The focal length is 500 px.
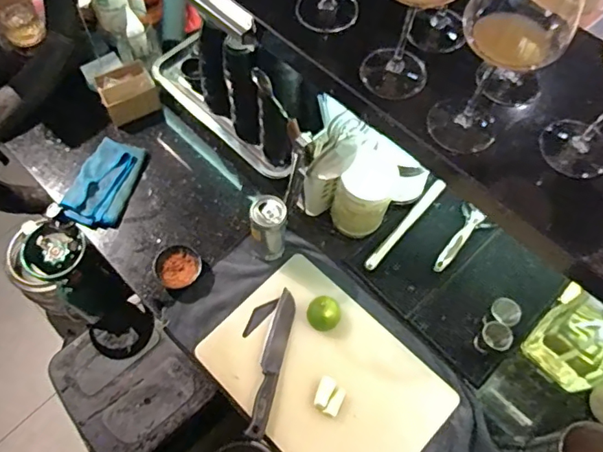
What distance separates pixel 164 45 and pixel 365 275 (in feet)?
2.012

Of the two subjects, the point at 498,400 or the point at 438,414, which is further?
the point at 498,400

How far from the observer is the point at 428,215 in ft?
2.882

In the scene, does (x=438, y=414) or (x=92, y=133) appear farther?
(x=92, y=133)

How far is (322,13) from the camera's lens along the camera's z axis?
0.672m

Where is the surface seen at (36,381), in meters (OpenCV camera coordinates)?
(-0.758, 0.446, 1.380)

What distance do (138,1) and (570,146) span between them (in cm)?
84.7

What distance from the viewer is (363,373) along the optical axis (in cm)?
76.2

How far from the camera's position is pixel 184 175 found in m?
0.922

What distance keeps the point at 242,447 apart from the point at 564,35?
3.442 feet

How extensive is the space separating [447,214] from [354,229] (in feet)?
0.574

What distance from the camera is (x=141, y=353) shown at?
1086mm

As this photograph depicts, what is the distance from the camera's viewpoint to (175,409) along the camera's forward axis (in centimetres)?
103.2

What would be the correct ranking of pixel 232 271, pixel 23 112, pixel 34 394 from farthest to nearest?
pixel 34 394
pixel 23 112
pixel 232 271

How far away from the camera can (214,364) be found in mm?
758

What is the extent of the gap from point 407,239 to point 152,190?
0.461m

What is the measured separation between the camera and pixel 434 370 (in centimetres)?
78.1

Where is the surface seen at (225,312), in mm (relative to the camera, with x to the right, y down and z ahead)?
(-124, 140, 802)

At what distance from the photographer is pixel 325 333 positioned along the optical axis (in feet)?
2.567

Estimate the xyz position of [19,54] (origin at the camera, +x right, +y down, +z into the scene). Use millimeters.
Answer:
(-600, -364, 1022)

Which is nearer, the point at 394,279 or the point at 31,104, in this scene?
the point at 394,279

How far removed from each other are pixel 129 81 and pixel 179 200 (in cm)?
24.2

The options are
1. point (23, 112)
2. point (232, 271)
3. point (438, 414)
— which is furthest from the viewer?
point (23, 112)
